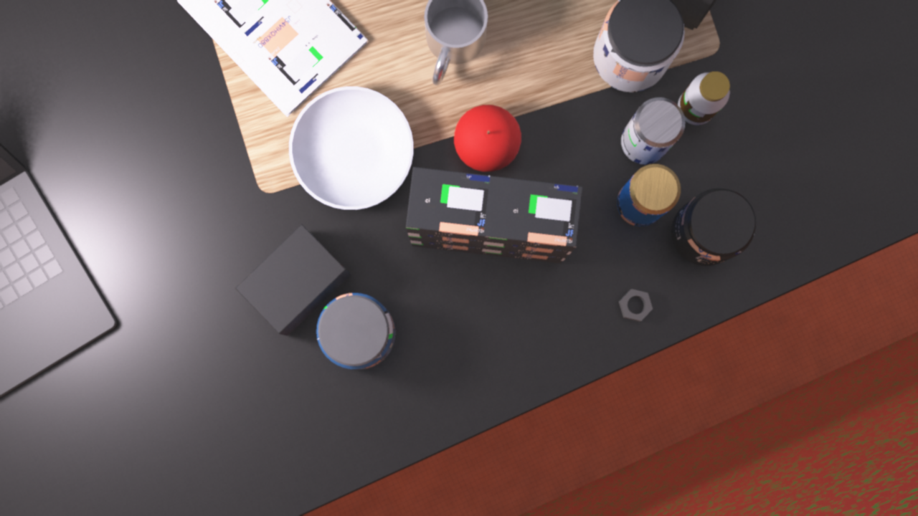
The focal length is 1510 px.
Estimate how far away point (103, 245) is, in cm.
169.8
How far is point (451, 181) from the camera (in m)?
1.483
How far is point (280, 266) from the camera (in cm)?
161.3
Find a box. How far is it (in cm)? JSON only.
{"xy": [493, 215], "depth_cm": 148.0}
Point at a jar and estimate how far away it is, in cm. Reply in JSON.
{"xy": [356, 331], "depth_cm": 159.1}
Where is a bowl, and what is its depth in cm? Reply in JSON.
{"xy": [351, 147], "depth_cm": 170.1}
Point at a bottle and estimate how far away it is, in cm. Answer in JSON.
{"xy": [704, 97], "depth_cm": 160.0}
